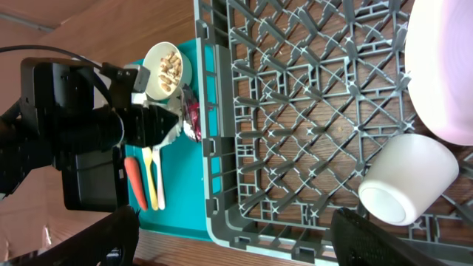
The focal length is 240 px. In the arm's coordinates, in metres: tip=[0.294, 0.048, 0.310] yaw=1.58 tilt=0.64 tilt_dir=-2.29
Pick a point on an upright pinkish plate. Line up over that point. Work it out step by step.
Upright pinkish plate: at (443, 74)
Going straight down, the gripper lands at: (333, 151)
Offset right in the picture ≈ 0.115 m
Offset up in the picture ≈ 0.093 m
Picture right, in the arm's axes = (cos(yaw), sin(yaw)) = (cos(1.58), sin(1.58)) = (-0.009, 1.000)
Picture up, in the arm's axes = (-sin(yaw), cos(yaw)) = (-1.000, -0.009)
Move = offset right × picture right + offset up × picture up = 0.115 × (-0.009, 1.000) + 0.093 × (-1.000, -0.009) = (-0.094, 0.114) m
Target = tip + move = (0.294, 0.048) + (-0.094, 0.114) = (0.200, 0.162) m
Length of the move = √((-0.094)² + 0.114²) = 0.148 m
Lined up before moving (within 0.02 m)? 0.148 ≥ 0.02, so no
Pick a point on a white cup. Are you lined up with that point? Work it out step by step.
White cup: at (406, 177)
Going straight down, the gripper lands at: (333, 151)
Offset right in the picture ≈ 0.080 m
Offset up in the picture ≈ -0.013 m
Picture right, in the arm's axes = (cos(yaw), sin(yaw)) = (cos(1.58), sin(1.58)) = (-0.009, 1.000)
Picture up, in the arm's axes = (-sin(yaw), cos(yaw)) = (-1.000, -0.009)
Move = offset right × picture right + offset up × picture up = 0.080 × (-0.009, 1.000) + (-0.013) × (-1.000, -0.009) = (0.012, 0.080) m
Target = tip + move = (0.294, 0.048) + (0.012, 0.080) = (0.306, 0.128) m
Length of the move = √(0.012² + 0.080²) = 0.081 m
Lined up (within 0.02 m)? 0.081 ≥ 0.02, so no
